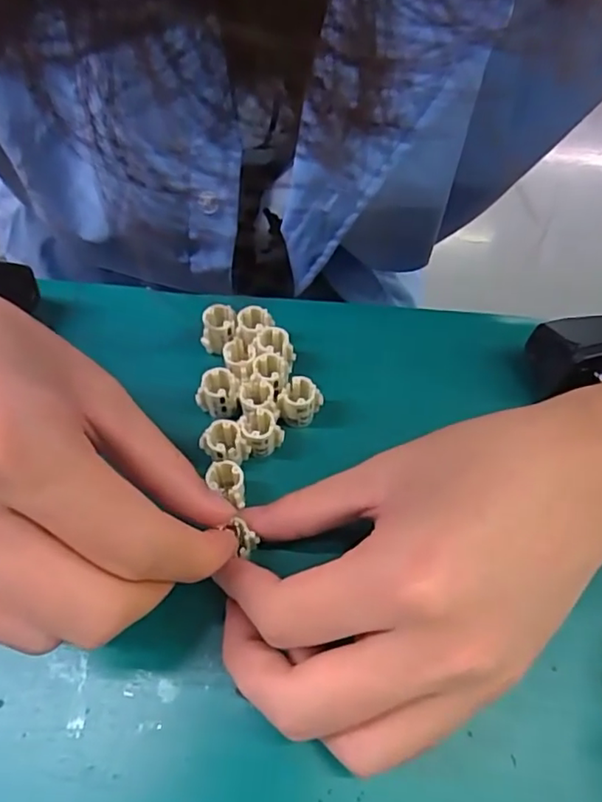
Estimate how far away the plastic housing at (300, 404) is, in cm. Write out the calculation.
Endpoints: (300, 375), (300, 426)
Actual size ~ 2.2 cm
Size in pixels = 426 - 375 = 51 px
Focal length ~ 590 px
Distance = focal length * actual size / size in pixels = 590 * 2.2 / 51 = 25.5 cm
